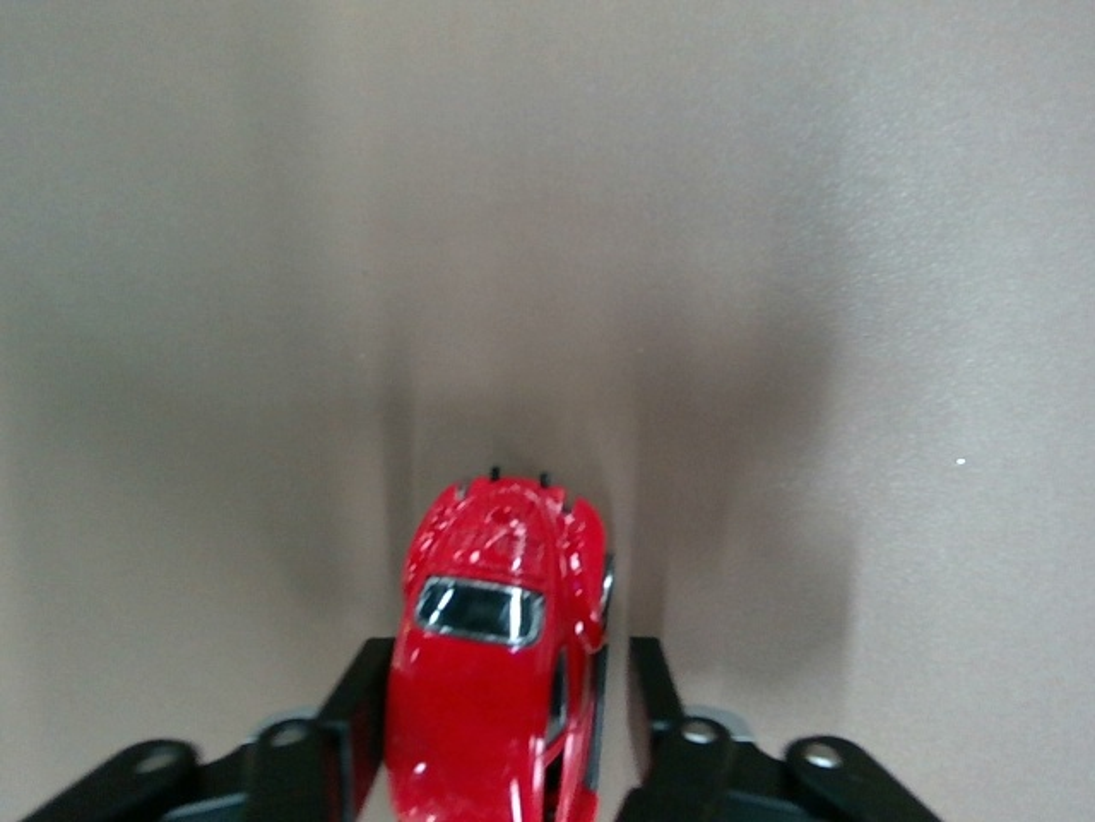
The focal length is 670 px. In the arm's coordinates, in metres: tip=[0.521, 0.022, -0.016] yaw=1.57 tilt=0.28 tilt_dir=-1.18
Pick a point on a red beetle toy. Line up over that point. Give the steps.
Red beetle toy: at (497, 636)
Spot straight below the gripper: (511, 669)
Gap right in the image: about 0.009 m (as if seen from straight overhead; perspective puts the point's pixel left of the landing spot)
Gap up in the image: about 0.028 m
Image right, in the arm's axes = (cos(yaw), sin(yaw)) = (cos(1.57), sin(1.57)) = (0.001, 1.000)
Image up, in the arm's axes = (-sin(yaw), cos(yaw)) = (-1.000, 0.001)
Move = gap right * image right + gap up * image up = 0.009 * (0.001, 1.000) + 0.028 * (-1.000, 0.001) = (-0.028, 0.009) m
Target = tip + move = (0.521, 0.022) + (-0.028, 0.009) = (0.493, 0.031) m
Length of the move = sqrt((-0.028)^2 + 0.009^2) = 0.029 m
Lined up to begin with (within 0.02 m)? 0.029 >= 0.02, so no
